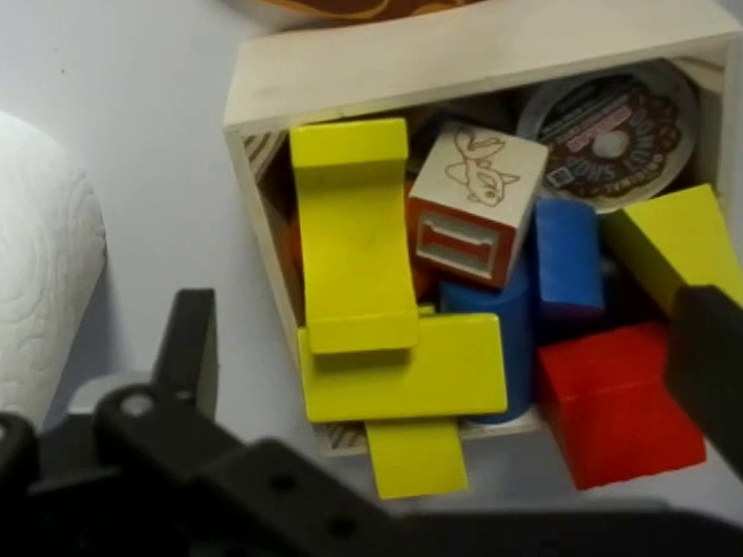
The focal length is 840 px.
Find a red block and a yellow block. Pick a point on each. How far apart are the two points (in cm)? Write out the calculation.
Red block: at (628, 436), depth ~ 24.5 cm
Yellow block: at (668, 238), depth ~ 22.6 cm
Gap across the image ~ 5.8 cm
Depth gap = 24.5 - 22.6 = 1.9 cm
Distance = sqrt(gap across the image**2 + depth gap**2) = sqrt(5.8**2 + 1.9**2) = 6.1 cm
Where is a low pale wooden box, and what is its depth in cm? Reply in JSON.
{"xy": [612, 16], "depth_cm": 22.3}
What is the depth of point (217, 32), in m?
0.269
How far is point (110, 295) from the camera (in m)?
0.332
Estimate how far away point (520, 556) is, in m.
0.088
